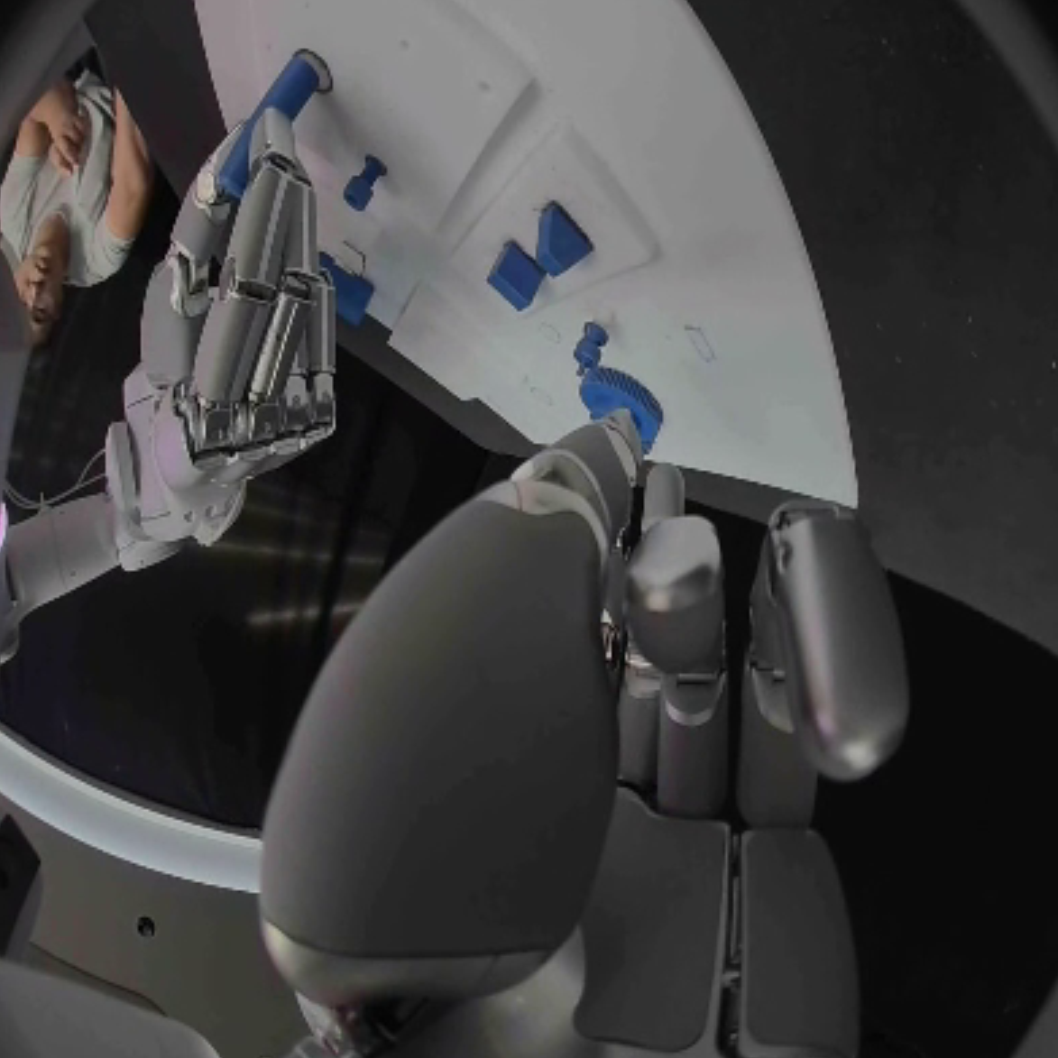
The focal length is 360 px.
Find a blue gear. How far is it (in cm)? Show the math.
Location: (602, 391)
Endpoints: (581, 379), (658, 425)
Span in the image = sqrt((658 - 581)^2 + (425 - 379)^2) = 90 px
True span ≈ 5.6 cm
Distance from the camera = focal length * true span / span in the image = 360 * 5.6 / 90 = 22.4 cm
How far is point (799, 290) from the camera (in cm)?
9.6
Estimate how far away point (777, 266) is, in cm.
9.4
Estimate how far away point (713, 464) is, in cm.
24.6
